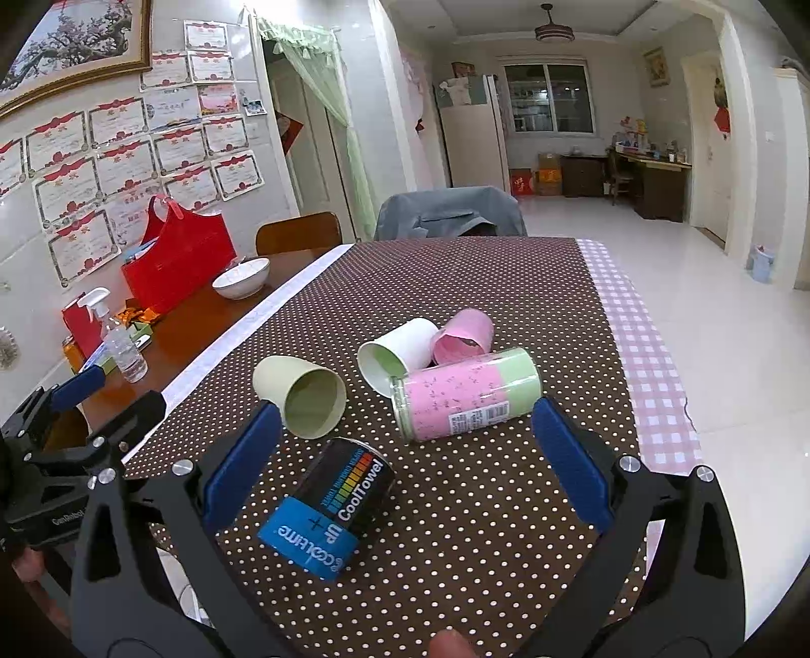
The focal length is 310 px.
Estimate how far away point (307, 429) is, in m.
0.304
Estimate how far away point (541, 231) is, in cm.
280.9
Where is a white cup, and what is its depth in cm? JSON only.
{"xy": [400, 353], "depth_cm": 31.5}
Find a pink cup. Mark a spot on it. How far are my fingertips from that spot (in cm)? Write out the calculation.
Where the fingertips would meet: at (409, 399), depth: about 12.9 cm
Pink cup: at (465, 336), depth: about 32.9 cm
Forward = object depth - fingertip depth = 32.9 - 12.9 = 20.0 cm
Right of the fingertips: about 6.1 cm
Down from the fingertips: about -1.1 cm
Straight-line distance = sqrt(forward^2 + right^2 + down^2) = sqrt(20.0^2 + 6.1^2 + (-1.1)^2) = 20.9 cm
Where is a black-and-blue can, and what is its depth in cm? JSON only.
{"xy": [319, 524], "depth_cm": 16.3}
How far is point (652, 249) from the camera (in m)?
2.097
